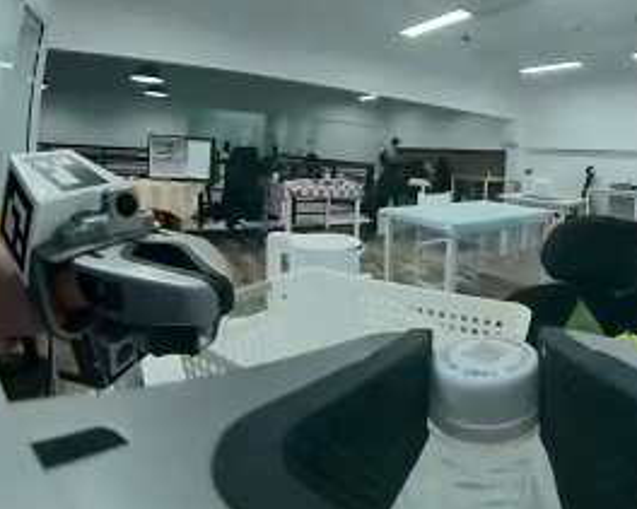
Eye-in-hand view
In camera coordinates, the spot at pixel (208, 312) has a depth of 0.8 feet.
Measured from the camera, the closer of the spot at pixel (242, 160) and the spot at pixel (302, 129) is the spot at pixel (242, 160).
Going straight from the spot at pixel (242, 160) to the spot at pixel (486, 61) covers 14.6 feet.
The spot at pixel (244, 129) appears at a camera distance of 19.4 feet.
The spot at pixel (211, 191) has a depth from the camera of 15.1 feet.
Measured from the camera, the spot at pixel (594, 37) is 12.5 feet away.
